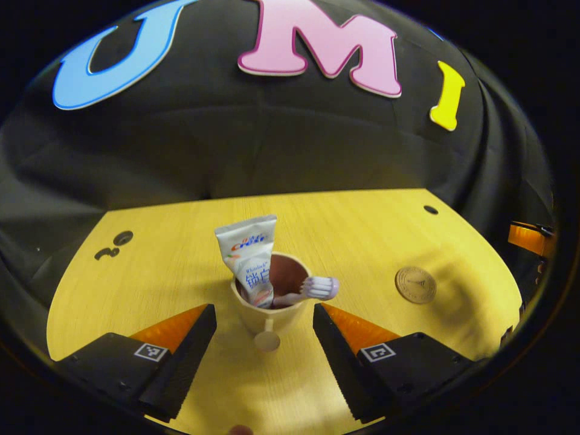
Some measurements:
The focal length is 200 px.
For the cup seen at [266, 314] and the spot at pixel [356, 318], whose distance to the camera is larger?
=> cup seen at [266, 314]
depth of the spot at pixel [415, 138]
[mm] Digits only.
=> 404
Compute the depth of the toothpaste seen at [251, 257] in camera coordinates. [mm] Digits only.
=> 147
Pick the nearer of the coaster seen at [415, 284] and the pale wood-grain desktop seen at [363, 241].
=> coaster
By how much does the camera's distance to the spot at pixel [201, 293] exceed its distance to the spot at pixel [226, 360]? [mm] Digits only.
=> 84
